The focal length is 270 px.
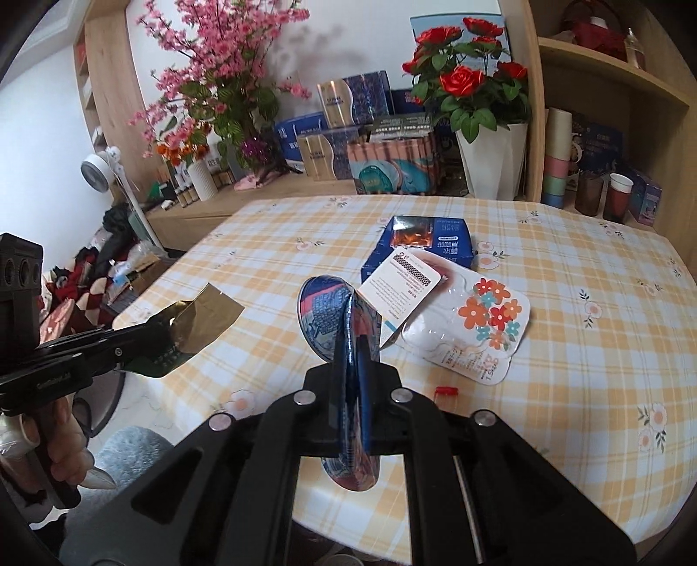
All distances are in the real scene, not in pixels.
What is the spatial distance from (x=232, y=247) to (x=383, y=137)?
0.476m

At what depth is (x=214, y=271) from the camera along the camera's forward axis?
491 millimetres

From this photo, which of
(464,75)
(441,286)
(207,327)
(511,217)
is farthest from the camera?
(511,217)

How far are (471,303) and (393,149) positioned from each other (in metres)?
0.411

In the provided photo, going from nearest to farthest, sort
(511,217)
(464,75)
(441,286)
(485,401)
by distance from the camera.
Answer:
(485,401)
(441,286)
(464,75)
(511,217)

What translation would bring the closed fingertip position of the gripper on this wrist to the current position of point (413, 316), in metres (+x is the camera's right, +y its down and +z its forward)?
(0.067, 0.003, 0.147)

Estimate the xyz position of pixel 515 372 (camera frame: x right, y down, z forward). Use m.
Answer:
(0.165, 0.093, 0.219)

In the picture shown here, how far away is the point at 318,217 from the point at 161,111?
0.808m

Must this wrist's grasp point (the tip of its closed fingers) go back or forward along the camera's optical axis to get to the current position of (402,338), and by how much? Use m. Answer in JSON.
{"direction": "forward", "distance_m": 0.148}

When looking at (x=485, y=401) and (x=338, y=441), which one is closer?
(x=338, y=441)

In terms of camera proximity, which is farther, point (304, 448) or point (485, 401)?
point (485, 401)

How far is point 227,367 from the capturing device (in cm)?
30.0

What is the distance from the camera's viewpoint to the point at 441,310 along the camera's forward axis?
0.883 ft

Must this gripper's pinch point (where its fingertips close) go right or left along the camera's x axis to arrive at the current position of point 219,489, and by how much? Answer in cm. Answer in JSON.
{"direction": "left", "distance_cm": 3.2}

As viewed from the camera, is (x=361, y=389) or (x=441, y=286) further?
(x=441, y=286)

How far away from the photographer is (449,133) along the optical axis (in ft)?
2.069

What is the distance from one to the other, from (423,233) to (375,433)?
35.6 cm

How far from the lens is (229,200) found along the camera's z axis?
3.252 ft

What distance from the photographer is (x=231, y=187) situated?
1139mm

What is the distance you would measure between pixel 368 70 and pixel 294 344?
890 mm

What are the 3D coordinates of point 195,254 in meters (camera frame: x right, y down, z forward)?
(-0.375, -0.059, 0.578)

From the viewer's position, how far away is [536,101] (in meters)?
0.313

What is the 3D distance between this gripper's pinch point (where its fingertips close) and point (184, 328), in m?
0.115

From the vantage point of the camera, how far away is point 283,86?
0.790m

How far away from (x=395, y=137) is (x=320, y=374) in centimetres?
68.1

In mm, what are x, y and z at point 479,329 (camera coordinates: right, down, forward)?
(135, 52, 252)

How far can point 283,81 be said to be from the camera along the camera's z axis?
2.782 ft
